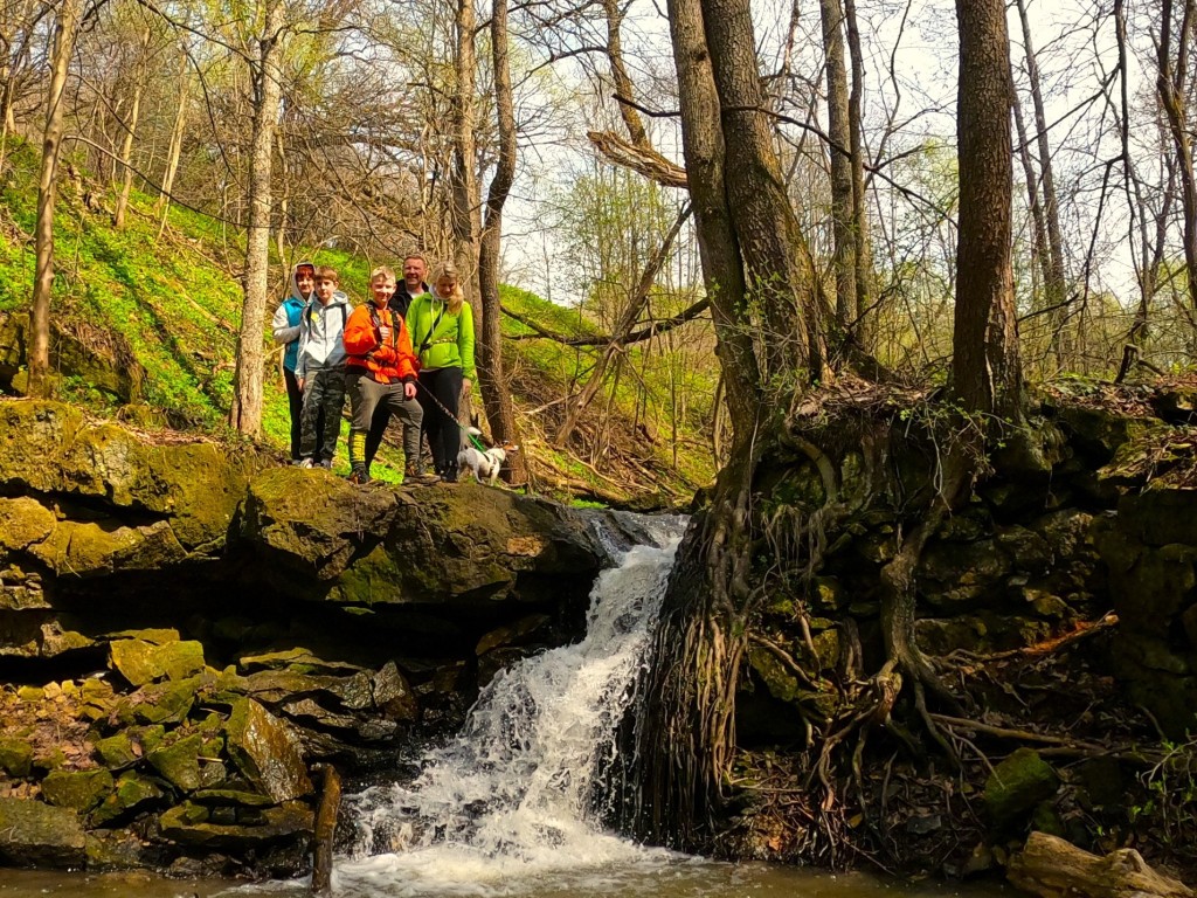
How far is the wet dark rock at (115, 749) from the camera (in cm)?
648.8
